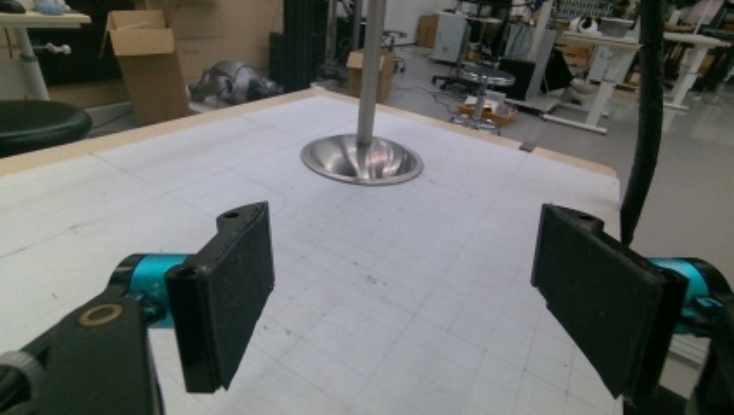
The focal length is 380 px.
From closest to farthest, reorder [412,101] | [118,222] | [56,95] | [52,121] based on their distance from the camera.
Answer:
1. [118,222]
2. [52,121]
3. [56,95]
4. [412,101]

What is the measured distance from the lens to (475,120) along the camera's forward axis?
2.406m

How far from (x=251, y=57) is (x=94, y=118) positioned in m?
1.398

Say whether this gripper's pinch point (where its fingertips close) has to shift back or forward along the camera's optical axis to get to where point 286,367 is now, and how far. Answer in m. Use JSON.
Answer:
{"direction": "forward", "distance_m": 0.091}

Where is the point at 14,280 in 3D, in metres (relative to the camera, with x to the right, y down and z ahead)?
(-0.225, 0.047, 0.238)

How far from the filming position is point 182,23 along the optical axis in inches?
100.59

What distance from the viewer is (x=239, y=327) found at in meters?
0.079

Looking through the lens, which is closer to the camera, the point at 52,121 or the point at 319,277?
the point at 319,277

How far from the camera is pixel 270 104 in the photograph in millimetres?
616

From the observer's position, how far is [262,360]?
0.207m

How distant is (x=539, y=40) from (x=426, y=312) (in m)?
3.601

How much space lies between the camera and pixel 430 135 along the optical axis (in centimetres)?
56.3

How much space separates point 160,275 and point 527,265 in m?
0.292

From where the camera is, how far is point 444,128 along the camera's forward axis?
1.965 feet

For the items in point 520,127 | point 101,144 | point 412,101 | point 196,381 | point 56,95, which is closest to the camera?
point 196,381

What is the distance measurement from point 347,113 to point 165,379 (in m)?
0.494

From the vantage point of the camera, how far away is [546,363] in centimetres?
22.5

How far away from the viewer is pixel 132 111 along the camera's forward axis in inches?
88.31

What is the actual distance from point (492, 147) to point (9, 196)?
1.782 ft

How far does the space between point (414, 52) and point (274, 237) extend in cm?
455.7

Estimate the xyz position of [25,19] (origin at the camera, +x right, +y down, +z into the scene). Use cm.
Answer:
(-105.4, -57.9, 115.4)

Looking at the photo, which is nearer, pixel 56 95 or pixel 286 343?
pixel 286 343

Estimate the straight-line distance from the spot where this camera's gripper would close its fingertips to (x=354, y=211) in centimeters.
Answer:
24.0

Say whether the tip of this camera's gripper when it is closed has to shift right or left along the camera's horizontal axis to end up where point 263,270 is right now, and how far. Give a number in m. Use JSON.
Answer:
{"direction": "left", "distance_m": 0.036}

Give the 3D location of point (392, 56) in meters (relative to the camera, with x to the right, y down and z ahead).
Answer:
(0.201, -1.232, 3.050)

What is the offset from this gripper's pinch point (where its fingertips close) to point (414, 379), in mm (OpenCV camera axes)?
(16, 87, 93)

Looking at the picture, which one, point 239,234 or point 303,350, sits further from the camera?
point 303,350
